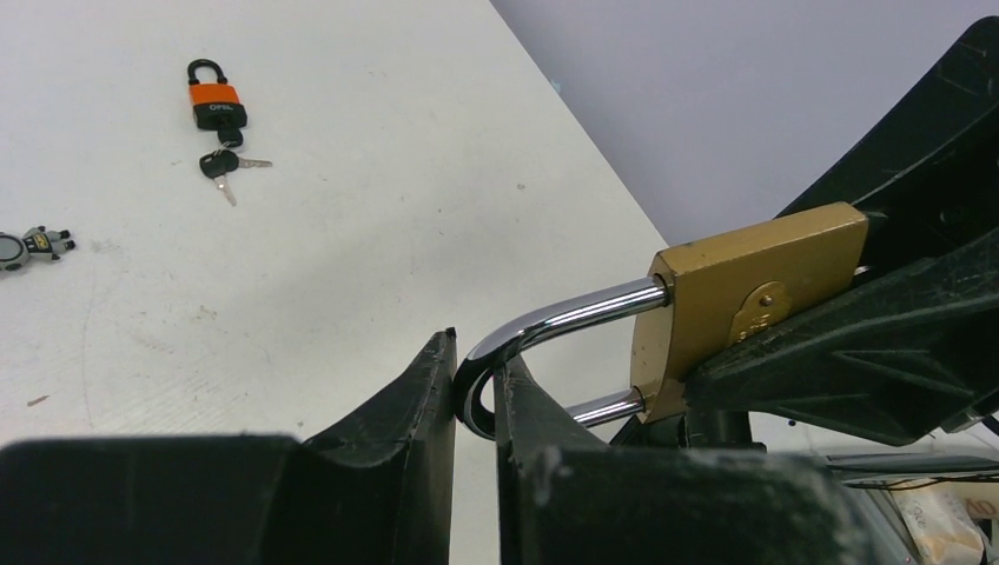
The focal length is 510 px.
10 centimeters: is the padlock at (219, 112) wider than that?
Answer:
no
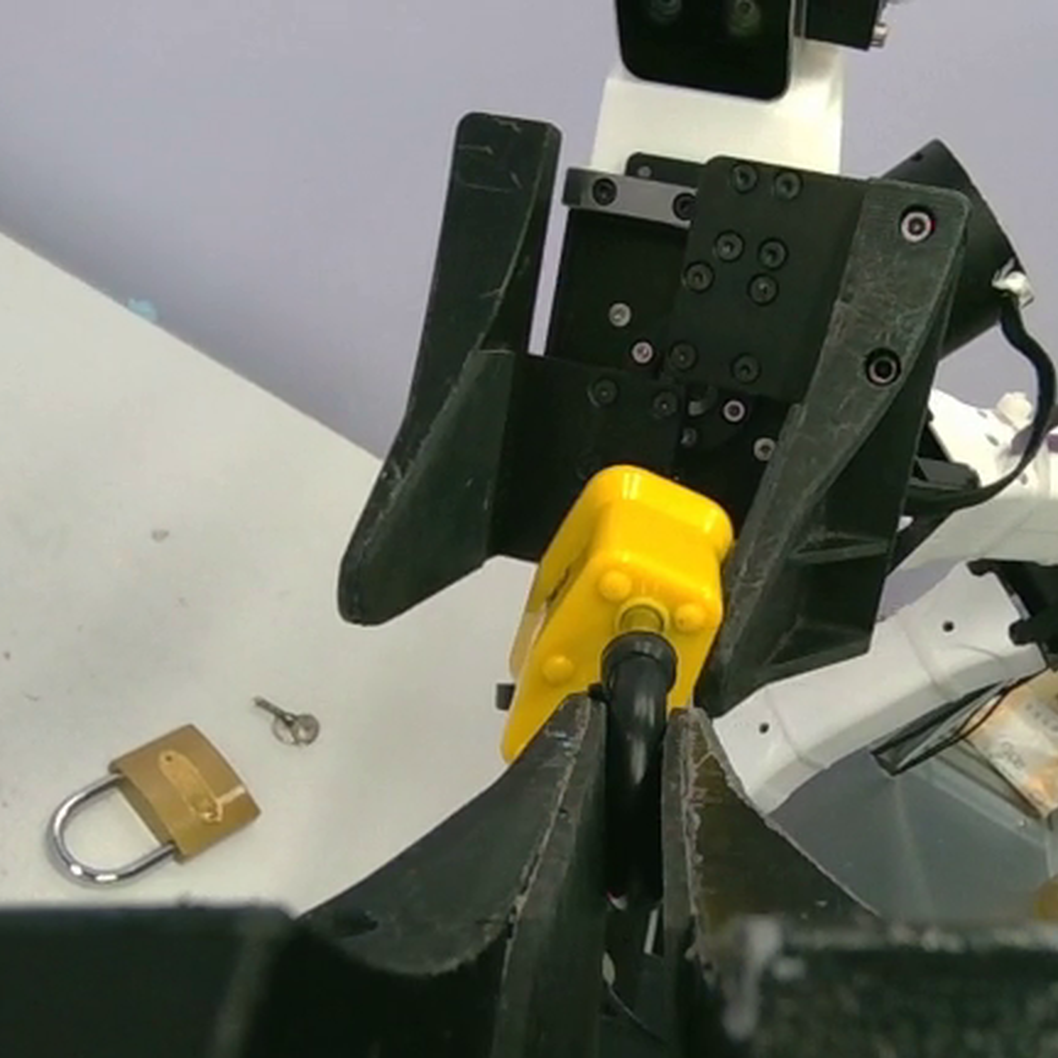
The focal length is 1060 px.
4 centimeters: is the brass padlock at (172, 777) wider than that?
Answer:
yes
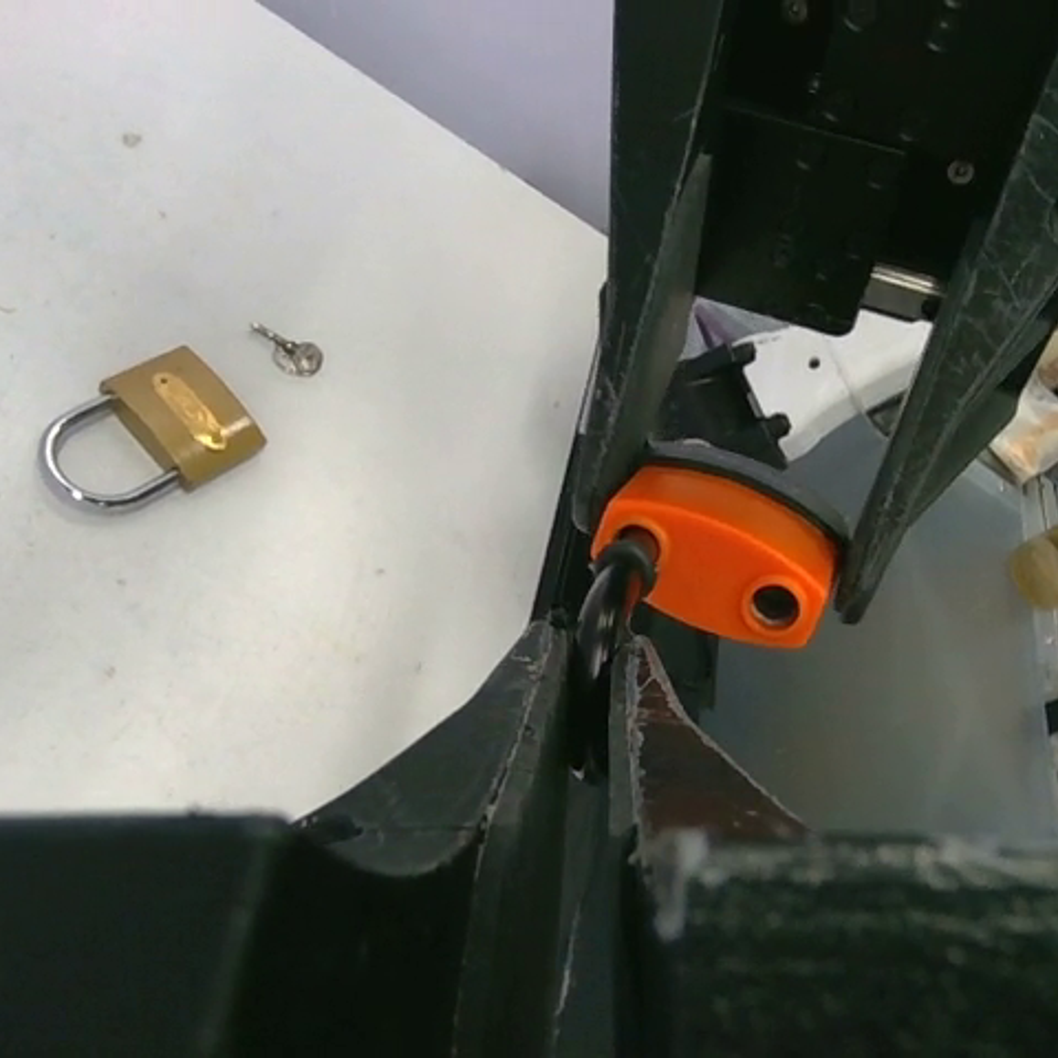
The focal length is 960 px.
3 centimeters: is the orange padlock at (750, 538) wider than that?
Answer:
yes
